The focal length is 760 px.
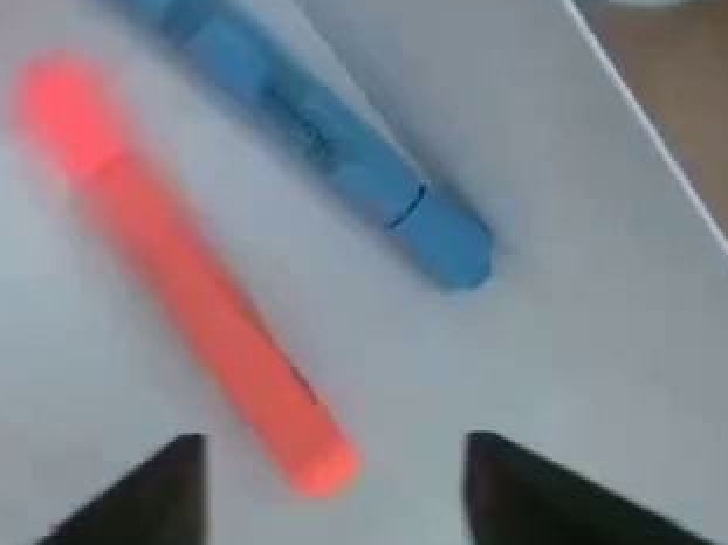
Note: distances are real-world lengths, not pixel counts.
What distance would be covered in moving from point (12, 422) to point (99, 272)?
0.042 meters

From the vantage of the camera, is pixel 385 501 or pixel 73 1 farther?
pixel 385 501

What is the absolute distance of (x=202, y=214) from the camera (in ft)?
0.616

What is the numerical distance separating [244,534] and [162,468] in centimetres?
11.4

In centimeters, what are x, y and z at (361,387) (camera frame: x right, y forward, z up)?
(-0.1, 20.4, -3.1)

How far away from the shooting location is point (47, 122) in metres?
0.174

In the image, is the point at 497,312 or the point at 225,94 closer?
the point at 225,94

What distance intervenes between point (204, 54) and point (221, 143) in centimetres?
2.2

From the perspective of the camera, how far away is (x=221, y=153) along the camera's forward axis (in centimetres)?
18.9

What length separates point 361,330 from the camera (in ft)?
0.664

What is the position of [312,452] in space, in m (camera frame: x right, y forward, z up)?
(-0.014, 0.192, -0.046)

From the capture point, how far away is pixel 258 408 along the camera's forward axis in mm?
187

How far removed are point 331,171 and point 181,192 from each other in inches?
1.47

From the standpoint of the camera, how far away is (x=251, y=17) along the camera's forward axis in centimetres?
18.4

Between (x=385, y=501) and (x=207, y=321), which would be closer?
(x=207, y=321)

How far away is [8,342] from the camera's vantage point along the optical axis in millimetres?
172

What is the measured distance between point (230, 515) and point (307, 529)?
2.2 cm

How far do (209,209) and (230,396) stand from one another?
4.7cm

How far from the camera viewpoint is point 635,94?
234mm

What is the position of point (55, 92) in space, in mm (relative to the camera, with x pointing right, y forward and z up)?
(-73, 174, 43)

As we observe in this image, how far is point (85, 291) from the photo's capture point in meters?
0.179
